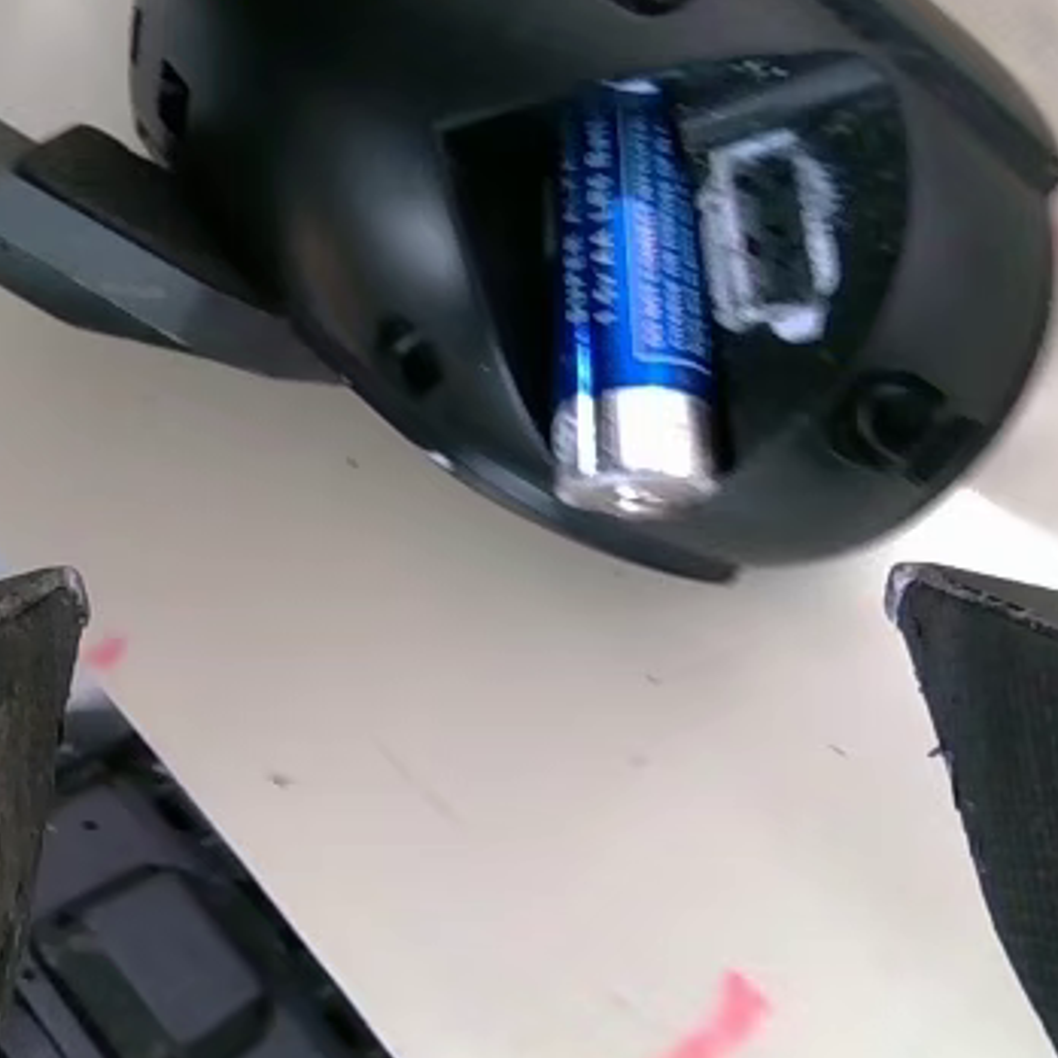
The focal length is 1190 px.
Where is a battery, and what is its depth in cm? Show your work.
Location: (624, 296)
Endpoints: (617, 83), (637, 521)
Size in pixels = √((637 − 617)² + (521 − 83)²) = 438 px
True size ≈ 4.1 cm
Depth = focal length × true size / size in pixels = 1190 × 4.1 / 438 = 11.1 cm
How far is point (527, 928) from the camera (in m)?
0.150
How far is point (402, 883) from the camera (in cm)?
16.0
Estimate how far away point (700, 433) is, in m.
0.111
